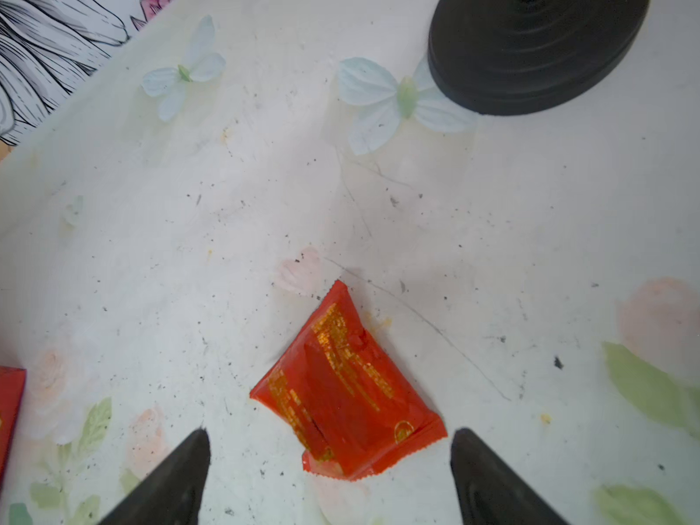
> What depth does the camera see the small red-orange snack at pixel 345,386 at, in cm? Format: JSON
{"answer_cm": 15}
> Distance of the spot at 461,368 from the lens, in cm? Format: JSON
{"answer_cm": 17}
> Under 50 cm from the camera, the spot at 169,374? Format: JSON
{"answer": true}
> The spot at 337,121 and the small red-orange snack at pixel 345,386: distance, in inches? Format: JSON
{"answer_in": 7}
